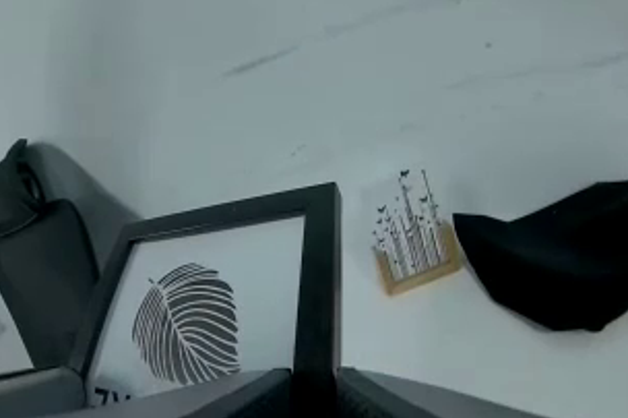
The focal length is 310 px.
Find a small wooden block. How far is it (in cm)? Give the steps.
Location: (416, 245)
Endpoints: (371, 241), (448, 215)
Size in pixels = √((448 − 371)² + (241 − 215)²) = 81 px
True size ≈ 10.5 cm
Distance from the camera = focal length × true size ÷ size in pixels = 310 × 10.5 ÷ 81 = 40.2 cm
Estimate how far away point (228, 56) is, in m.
0.397
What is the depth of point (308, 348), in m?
0.119
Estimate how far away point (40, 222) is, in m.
0.531
